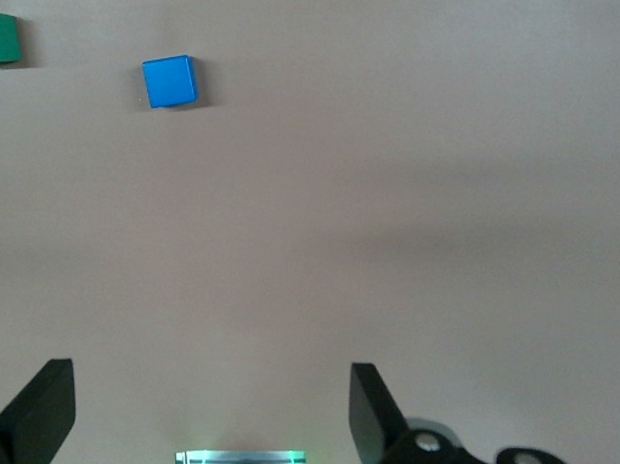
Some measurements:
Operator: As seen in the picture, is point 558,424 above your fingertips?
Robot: No
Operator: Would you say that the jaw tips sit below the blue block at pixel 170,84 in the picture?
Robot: Yes
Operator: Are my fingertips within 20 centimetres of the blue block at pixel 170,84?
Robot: No
